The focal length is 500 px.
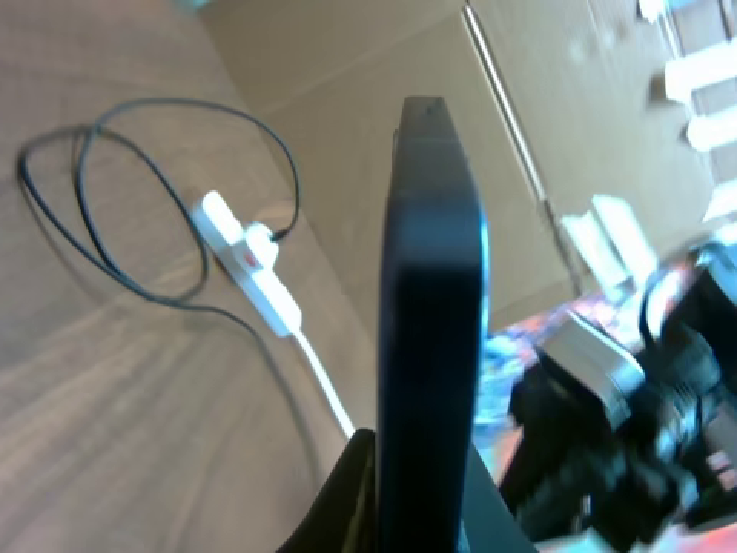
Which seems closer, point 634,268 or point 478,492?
point 478,492

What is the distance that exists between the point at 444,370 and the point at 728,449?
0.922ft

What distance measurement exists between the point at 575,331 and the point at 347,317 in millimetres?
776

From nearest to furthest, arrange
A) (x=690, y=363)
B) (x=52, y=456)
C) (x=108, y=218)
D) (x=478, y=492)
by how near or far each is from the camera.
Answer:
1. (x=478, y=492)
2. (x=690, y=363)
3. (x=52, y=456)
4. (x=108, y=218)

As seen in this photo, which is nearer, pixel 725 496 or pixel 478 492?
pixel 478 492

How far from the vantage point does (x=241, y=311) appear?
611mm

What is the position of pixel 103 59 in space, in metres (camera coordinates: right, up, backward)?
(-0.291, 0.240, -0.560)

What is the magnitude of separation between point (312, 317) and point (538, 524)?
597 millimetres

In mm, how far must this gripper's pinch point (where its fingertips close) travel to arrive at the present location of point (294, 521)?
492

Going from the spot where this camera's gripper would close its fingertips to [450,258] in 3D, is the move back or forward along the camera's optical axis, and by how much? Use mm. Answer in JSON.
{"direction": "back", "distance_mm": 44}

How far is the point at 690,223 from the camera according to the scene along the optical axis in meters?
0.933

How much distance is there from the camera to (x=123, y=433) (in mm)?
374

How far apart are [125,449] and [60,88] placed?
1.102 ft

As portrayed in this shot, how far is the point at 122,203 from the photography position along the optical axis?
1.590 feet

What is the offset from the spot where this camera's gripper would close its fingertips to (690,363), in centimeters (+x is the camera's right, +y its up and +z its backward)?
(16.4, -1.1, -15.6)

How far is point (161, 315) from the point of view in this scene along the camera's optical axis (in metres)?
0.471

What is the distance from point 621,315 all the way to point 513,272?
0.801 feet

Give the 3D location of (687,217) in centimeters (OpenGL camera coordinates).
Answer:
(61.5, 11.4, -92.9)

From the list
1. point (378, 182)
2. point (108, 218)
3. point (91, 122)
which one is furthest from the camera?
point (378, 182)

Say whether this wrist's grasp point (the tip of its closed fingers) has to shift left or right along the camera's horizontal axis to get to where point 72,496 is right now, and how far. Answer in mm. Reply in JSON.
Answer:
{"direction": "left", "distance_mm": 188}

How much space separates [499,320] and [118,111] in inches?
30.64

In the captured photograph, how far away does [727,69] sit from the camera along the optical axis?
0.844 m

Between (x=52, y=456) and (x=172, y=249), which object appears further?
(x=172, y=249)

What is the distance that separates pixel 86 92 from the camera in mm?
508

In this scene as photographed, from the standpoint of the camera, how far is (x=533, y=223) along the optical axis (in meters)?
0.963

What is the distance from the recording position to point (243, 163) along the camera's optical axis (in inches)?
32.21

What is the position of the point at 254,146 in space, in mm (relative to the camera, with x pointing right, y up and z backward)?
(-202, 231, -898)
